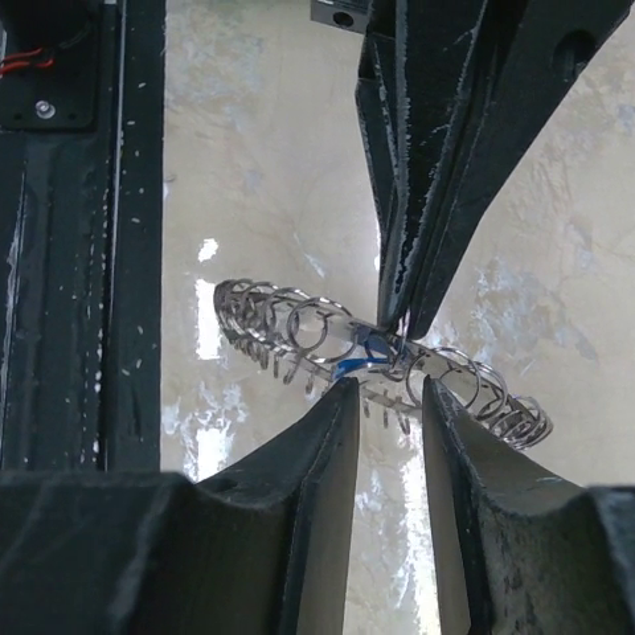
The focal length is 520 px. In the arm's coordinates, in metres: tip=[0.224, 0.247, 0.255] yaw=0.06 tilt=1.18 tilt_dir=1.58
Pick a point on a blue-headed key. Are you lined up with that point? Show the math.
Blue-headed key: at (361, 361)
Going straight down, the gripper lands at: (350, 447)
Error right in the image ≈ -0.007 m (measured parallel to the ground, though from here the point appears right of the landing spot)
Error up in the image ≈ 0.009 m
Image right, in the arm's axes = (cos(yaw), sin(yaw)) = (cos(0.06), sin(0.06)) = (0.998, 0.060)
Image up, in the arm's axes = (-sin(yaw), cos(yaw)) = (-0.060, 0.998)
Move = error right × image right + error up × image up = -0.007 × (0.998, 0.060) + 0.009 × (-0.060, 0.998) = (-0.008, 0.009) m
New position = tip + move = (0.224, 0.247) + (-0.008, 0.009) = (0.216, 0.256) m
Distance to move = √((-0.008)² + 0.009²) = 0.012 m
Lined up (within 0.02 m)? 0.012 < 0.02, so yes
